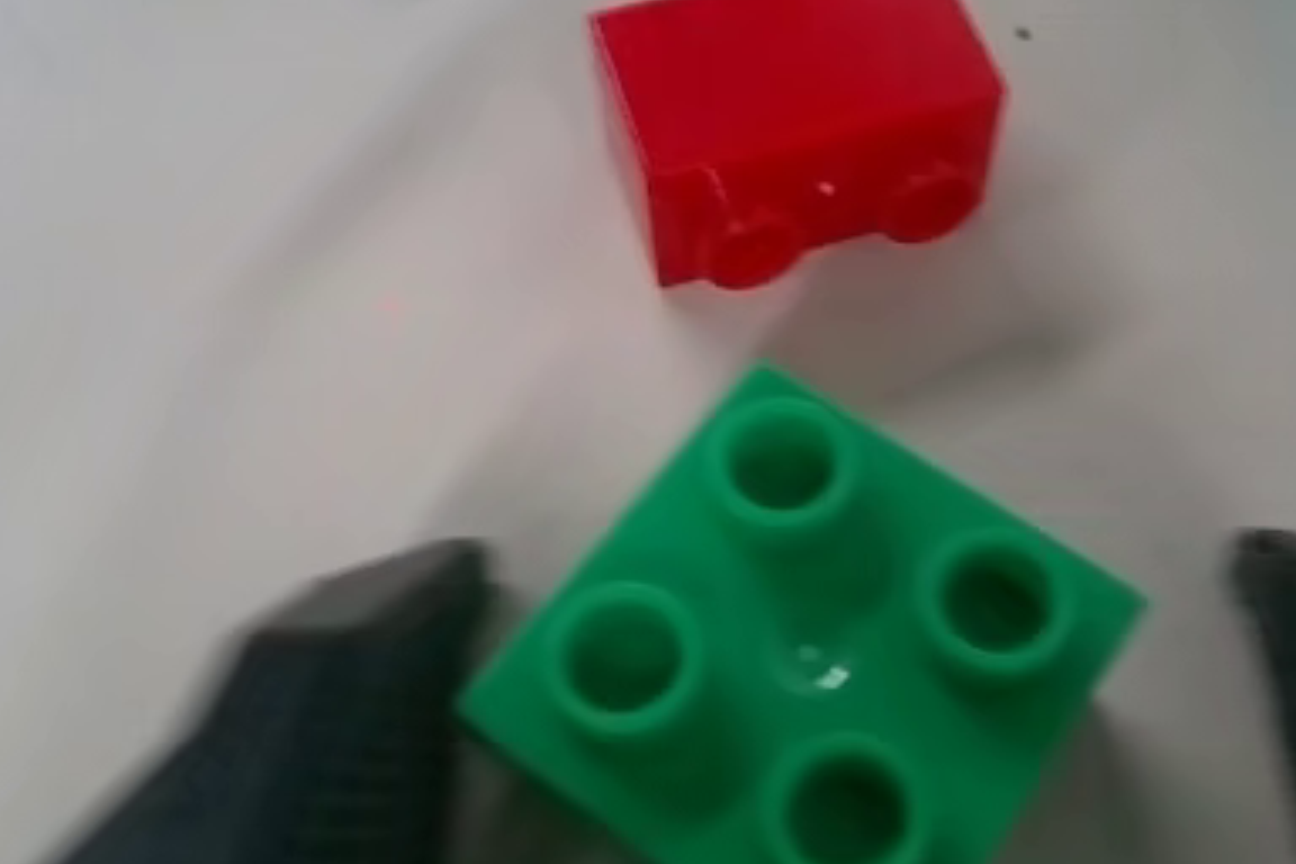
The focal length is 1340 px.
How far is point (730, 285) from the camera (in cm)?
12.0
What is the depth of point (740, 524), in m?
0.09
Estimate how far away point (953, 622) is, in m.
0.09
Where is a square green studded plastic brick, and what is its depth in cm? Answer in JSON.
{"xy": [808, 730], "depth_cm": 8.4}
